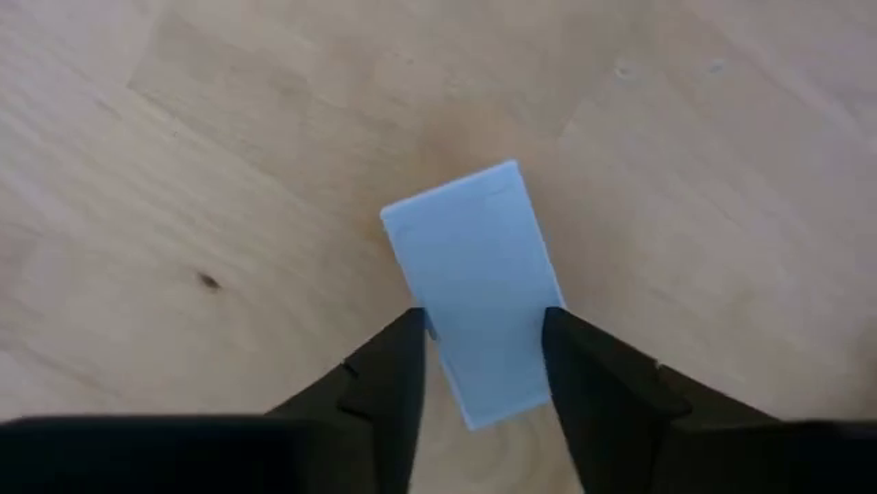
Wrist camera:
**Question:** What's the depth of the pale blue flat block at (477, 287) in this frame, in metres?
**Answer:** 0.101

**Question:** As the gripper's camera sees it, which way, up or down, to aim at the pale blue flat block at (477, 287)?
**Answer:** up

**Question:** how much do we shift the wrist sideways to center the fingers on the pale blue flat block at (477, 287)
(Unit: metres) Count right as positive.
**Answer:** -0.002

